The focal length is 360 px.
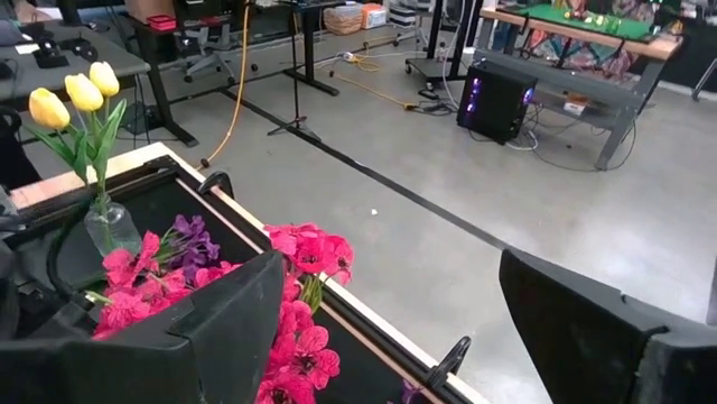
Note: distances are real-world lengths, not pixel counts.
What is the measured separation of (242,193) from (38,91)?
70.37 inches

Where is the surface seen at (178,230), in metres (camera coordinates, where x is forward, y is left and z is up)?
(0.682, 0.352, -0.056)

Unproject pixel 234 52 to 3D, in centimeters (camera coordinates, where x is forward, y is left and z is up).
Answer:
(359.4, 130.1, 148.3)

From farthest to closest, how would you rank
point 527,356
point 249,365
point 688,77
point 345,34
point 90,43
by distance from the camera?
point 345,34 > point 688,77 > point 527,356 > point 90,43 > point 249,365

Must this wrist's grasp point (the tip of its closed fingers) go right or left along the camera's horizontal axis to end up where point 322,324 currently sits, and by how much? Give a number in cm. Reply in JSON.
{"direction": "left", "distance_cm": 7.9}

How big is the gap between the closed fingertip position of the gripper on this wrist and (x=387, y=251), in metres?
1.788

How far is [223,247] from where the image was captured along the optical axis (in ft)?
2.233

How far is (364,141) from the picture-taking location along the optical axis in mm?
2727

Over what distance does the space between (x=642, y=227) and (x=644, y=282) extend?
49.4 cm

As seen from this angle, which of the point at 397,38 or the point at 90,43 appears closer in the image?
the point at 90,43

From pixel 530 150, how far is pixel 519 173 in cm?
37.0

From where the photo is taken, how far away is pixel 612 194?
240.6 centimetres

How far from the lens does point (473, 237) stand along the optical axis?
200.1 centimetres

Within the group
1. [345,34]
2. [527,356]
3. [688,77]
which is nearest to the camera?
[527,356]

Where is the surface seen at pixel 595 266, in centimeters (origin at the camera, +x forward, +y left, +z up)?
(188.7, -120.9, -34.3)

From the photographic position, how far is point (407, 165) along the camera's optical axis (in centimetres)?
252.2

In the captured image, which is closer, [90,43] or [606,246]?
[90,43]

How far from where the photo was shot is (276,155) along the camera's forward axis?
8.233 ft

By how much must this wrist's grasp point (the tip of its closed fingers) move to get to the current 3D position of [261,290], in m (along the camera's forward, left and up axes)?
(-0.024, 0.035, -0.002)

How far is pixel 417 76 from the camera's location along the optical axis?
3.855 m

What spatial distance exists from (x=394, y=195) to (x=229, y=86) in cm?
202.7

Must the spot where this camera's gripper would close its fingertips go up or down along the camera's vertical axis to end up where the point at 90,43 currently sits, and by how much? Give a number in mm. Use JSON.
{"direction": "up", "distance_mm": 467}

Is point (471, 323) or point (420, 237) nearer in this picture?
point (471, 323)

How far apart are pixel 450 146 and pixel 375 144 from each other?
57.8cm

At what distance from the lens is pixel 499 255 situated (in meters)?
1.907

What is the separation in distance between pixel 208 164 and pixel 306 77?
1.513m

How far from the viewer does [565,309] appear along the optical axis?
3.04 inches
